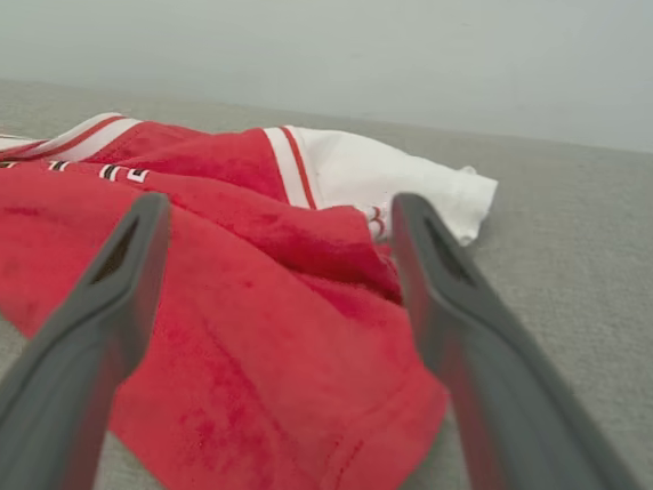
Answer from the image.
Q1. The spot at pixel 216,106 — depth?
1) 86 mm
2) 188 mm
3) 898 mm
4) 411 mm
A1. 4)

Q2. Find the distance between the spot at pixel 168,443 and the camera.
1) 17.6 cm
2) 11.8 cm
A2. 1)

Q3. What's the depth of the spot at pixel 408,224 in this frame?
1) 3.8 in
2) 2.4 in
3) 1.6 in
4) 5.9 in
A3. 1)

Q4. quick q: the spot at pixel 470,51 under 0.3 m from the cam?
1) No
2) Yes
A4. 1)

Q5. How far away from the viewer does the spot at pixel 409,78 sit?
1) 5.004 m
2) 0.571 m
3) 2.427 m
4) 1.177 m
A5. 2)

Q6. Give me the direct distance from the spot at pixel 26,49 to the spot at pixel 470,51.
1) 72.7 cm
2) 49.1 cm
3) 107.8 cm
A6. 2)

